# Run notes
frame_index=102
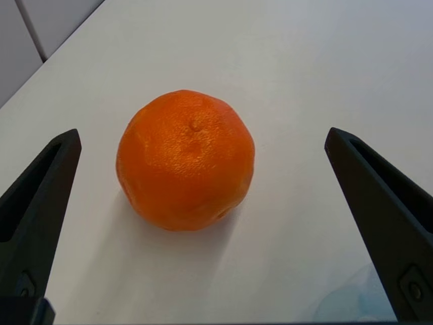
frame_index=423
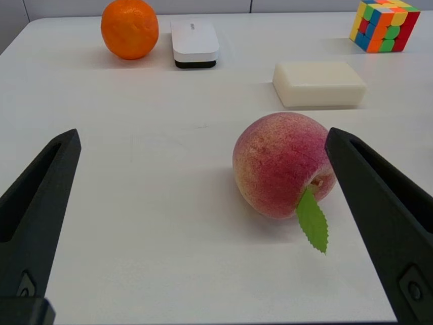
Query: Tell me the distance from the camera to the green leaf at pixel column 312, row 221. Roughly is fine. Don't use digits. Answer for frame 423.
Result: one hundred ninety-six millimetres
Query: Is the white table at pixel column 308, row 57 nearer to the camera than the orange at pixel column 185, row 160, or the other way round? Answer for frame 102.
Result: the orange
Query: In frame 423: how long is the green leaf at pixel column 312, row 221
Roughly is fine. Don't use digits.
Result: thirty-five millimetres
